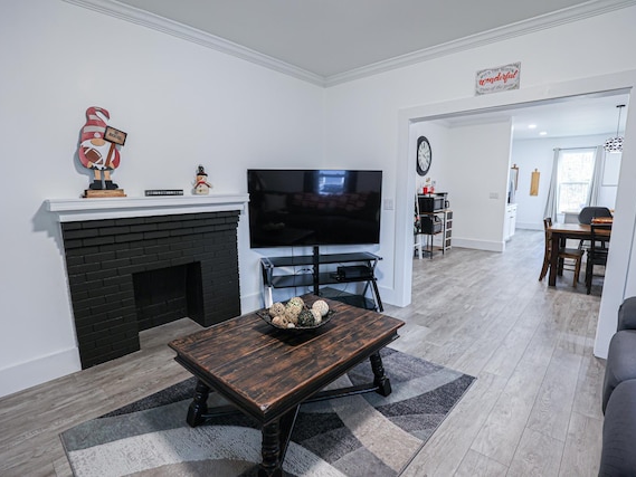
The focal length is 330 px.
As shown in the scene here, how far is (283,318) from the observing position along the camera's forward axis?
1885mm

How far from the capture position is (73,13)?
2.27 m

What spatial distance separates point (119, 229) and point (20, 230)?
562 millimetres

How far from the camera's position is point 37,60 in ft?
7.09

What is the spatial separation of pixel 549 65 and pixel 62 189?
3.78 metres

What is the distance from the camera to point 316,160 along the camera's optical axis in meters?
4.21

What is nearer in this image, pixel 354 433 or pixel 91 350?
pixel 354 433

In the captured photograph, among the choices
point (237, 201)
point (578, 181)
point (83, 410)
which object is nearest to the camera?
point (83, 410)

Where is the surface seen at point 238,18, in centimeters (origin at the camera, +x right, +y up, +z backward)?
(-63, 174, -260)

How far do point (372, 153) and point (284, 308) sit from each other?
8.12 ft

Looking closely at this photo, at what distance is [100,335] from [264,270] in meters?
1.54

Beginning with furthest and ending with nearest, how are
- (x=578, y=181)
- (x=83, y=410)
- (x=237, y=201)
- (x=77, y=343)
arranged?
1. (x=578, y=181)
2. (x=237, y=201)
3. (x=77, y=343)
4. (x=83, y=410)

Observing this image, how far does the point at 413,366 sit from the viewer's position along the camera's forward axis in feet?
8.25

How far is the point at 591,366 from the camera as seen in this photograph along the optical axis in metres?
2.50

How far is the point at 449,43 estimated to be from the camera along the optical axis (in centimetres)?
300

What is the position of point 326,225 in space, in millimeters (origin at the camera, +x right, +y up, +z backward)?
(98, 146, -3584)

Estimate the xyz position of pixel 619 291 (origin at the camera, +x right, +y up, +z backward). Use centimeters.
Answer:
(227, -40, -247)

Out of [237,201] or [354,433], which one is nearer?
[354,433]

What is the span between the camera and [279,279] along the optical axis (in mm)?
3499

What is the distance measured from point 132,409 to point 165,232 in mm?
1339

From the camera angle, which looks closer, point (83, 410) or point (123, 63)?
point (83, 410)

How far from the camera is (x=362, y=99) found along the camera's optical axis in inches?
150

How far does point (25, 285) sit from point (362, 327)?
7.55 ft
